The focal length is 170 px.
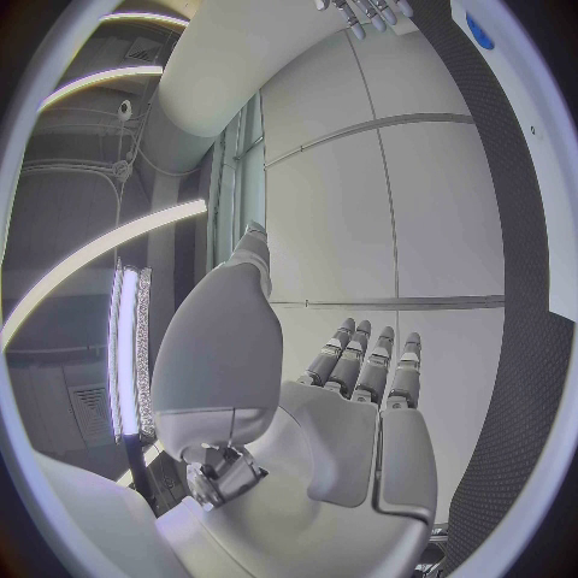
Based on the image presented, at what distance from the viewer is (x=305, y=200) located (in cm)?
100.6

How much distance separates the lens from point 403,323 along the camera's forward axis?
2.380 feet

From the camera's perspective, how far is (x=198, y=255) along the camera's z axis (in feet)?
6.198

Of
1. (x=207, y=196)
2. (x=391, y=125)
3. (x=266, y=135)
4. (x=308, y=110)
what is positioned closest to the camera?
(x=391, y=125)

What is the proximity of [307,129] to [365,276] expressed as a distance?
90.8 cm

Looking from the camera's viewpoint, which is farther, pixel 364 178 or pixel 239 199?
pixel 239 199

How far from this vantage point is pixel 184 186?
1919mm

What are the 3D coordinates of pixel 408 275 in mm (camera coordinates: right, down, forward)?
(588, -67, 706)

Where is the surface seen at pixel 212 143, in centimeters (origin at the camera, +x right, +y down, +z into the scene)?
(-100.4, -148.6, 159.7)

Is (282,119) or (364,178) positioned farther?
(282,119)

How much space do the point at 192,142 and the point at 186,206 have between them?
652 mm

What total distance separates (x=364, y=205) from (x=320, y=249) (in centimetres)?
33.0

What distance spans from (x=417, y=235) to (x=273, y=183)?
99.9 centimetres

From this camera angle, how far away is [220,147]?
1816 millimetres

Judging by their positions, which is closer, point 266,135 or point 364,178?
point 364,178

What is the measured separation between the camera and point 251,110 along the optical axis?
1.807 m

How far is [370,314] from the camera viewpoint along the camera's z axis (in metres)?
0.826

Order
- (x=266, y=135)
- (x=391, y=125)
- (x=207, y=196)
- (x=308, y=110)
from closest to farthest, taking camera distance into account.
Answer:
(x=391, y=125) < (x=308, y=110) < (x=266, y=135) < (x=207, y=196)

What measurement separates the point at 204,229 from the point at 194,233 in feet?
0.994

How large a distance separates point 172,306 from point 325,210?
2.215m

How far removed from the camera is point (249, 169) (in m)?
1.848

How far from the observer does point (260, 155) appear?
1.706 metres

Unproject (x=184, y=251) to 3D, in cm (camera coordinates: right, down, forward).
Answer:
(-151.9, -45.9, 199.2)
